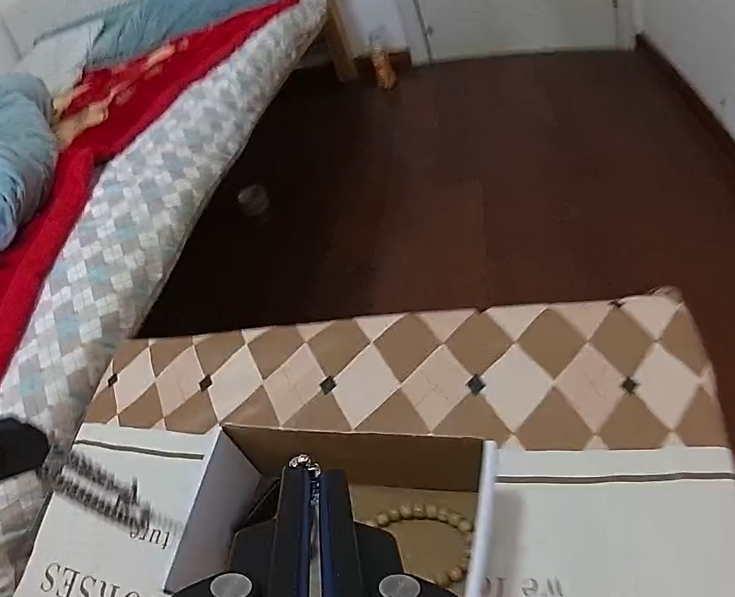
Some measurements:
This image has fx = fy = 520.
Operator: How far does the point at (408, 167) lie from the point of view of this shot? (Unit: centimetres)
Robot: 146.7
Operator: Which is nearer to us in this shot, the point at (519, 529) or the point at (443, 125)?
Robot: point at (519, 529)
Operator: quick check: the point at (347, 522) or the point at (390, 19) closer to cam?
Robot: point at (347, 522)
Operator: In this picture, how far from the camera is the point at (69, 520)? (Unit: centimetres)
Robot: 38.2
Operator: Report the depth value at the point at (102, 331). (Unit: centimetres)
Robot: 58.6
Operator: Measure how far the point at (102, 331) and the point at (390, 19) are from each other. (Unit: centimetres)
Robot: 179.9
